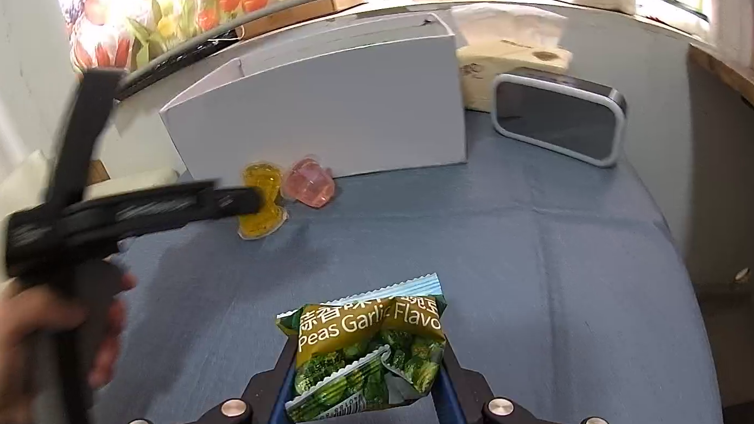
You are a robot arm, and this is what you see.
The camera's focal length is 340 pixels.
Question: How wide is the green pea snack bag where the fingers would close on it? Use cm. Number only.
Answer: 4.7

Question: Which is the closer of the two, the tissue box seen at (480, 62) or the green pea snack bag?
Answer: green pea snack bag

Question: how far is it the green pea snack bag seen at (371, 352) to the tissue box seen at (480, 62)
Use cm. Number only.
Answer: 34.7

